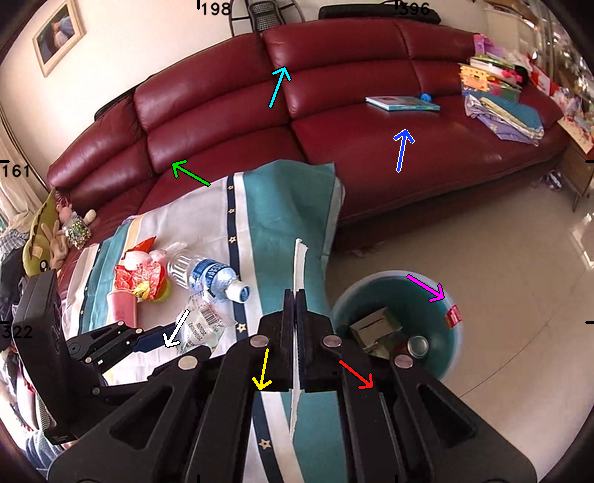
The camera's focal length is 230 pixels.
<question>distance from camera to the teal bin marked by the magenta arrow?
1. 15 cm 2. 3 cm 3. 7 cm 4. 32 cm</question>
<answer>4.</answer>
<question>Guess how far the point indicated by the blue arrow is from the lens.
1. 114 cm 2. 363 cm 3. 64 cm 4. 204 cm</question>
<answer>3.</answer>
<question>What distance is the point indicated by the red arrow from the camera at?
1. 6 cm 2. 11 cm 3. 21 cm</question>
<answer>1.</answer>
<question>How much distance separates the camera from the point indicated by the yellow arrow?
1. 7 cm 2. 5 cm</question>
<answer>1.</answer>
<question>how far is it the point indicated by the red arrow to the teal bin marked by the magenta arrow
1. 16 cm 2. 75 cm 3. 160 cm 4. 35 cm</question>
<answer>4.</answer>
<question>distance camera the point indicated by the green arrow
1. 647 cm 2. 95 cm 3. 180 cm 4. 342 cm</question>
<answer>2.</answer>
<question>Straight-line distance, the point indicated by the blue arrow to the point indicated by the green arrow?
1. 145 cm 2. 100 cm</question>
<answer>2.</answer>
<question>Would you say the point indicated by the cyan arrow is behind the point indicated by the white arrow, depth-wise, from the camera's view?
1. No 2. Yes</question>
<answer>2.</answer>
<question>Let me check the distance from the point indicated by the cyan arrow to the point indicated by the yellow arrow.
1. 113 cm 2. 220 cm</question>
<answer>1.</answer>
